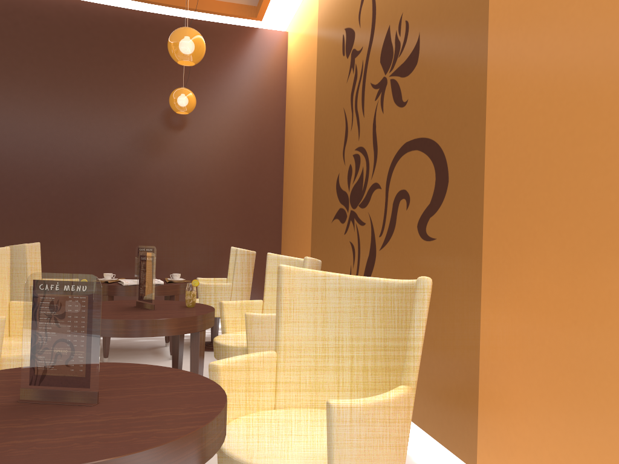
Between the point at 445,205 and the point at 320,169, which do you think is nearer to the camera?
the point at 445,205

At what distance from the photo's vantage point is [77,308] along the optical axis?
4.59 feet

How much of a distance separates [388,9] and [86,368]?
3104mm

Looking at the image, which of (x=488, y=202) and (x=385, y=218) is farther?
(x=385, y=218)

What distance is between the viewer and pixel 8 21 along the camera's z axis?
19.2 feet

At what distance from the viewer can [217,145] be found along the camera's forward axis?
6.69m

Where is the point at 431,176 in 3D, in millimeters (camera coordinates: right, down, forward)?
(668, -302, 2924)

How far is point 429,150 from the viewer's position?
2.96 m

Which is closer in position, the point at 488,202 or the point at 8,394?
the point at 8,394

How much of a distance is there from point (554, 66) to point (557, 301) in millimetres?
871

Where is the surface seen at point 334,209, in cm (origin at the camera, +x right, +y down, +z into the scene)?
(22, -20, 467)

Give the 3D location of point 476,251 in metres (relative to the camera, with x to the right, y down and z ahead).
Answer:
(0.77, 0.09, 2.47)

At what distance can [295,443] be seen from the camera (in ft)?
5.66

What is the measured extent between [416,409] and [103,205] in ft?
15.2

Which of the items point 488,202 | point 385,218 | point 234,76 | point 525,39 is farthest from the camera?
point 234,76

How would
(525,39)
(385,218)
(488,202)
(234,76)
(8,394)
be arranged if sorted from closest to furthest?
(8,394), (525,39), (488,202), (385,218), (234,76)

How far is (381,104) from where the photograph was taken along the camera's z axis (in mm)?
3677

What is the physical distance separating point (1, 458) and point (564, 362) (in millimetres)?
1727

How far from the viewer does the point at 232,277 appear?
5760 millimetres

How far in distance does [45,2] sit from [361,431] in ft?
20.8

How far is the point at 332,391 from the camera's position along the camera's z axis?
2090mm

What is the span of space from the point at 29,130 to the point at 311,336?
517cm

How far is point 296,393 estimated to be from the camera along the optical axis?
2107 millimetres
